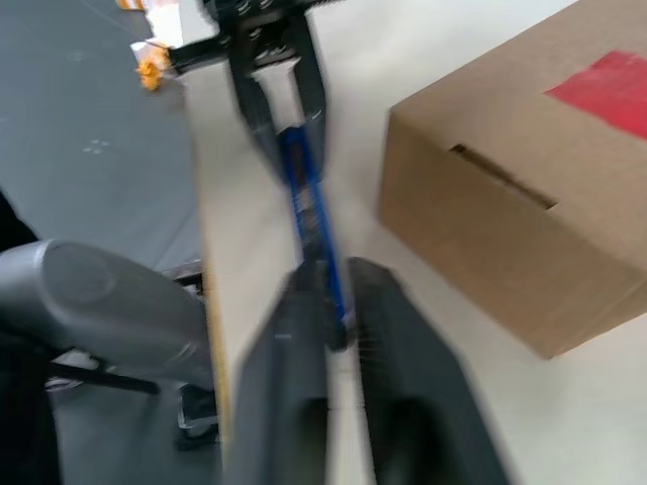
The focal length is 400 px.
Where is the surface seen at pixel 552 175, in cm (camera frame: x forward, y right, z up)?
(11.2, 6.7, 1.8)

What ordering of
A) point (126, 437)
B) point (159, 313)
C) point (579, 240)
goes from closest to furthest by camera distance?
point (579, 240)
point (159, 313)
point (126, 437)

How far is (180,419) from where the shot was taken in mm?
728

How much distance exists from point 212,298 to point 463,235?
0.105 metres

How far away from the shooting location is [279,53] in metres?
0.200

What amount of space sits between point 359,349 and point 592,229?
0.239ft

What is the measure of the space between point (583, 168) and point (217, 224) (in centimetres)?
14.7

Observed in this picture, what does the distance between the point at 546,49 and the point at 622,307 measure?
0.105m

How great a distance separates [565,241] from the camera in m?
0.104

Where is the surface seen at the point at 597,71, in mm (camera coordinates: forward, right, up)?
(140, 100, 60)

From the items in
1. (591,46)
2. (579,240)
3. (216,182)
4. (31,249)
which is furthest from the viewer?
(31,249)

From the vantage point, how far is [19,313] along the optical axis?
0.288 metres

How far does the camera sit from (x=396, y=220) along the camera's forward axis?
0.540ft

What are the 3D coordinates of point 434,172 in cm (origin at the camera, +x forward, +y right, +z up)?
(13.2, 3.9, 2.2)

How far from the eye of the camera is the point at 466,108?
133 mm

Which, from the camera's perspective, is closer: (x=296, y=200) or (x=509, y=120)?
(x=509, y=120)

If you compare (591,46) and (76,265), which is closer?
(591,46)

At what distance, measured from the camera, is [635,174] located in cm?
11.0

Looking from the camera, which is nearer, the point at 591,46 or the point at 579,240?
the point at 579,240

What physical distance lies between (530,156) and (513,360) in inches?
3.05

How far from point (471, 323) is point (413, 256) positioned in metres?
0.036

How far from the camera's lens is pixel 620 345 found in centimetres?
14.8

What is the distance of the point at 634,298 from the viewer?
0.099 meters
